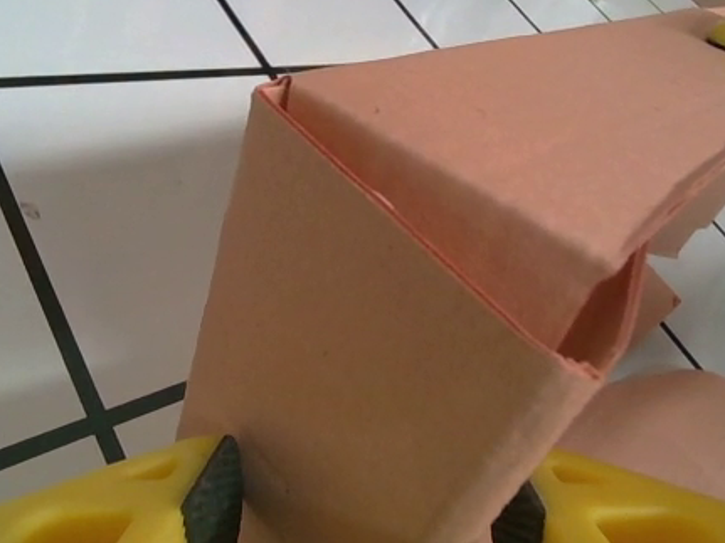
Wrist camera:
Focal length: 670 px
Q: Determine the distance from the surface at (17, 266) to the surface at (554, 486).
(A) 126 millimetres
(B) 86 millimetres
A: (A) 126 millimetres
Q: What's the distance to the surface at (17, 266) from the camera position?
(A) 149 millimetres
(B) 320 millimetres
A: (A) 149 millimetres
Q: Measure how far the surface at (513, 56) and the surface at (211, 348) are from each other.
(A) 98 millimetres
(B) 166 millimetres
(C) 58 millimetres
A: (C) 58 millimetres
